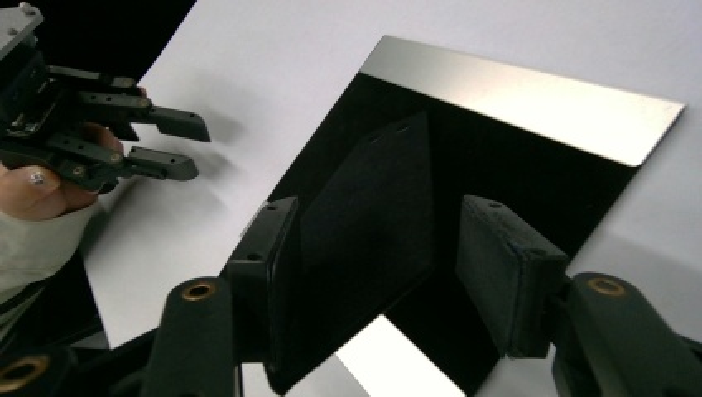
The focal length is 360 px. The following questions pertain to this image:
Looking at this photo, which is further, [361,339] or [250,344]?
[361,339]

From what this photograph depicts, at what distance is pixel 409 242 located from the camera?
8.6 centimetres

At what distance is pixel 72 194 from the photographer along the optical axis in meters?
0.290

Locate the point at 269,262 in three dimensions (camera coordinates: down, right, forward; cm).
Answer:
(1.3, -1.6, 7.1)

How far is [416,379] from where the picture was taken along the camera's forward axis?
144mm

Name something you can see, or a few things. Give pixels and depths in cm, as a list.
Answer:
- plate [532,100]: 16.3 cm

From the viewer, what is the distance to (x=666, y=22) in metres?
0.146

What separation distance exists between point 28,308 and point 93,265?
96 mm

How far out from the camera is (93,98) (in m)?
0.262

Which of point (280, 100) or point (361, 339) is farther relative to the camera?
point (280, 100)

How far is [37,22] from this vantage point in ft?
0.720

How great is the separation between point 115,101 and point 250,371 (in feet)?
0.699

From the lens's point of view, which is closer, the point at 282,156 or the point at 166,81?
the point at 282,156

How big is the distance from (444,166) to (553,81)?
6.1 centimetres

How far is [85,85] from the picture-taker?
0.881 feet

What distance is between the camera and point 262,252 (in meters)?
0.073

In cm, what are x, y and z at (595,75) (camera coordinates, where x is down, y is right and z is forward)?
(-5.3, 10.5, 15.3)

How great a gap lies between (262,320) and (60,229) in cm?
32.1
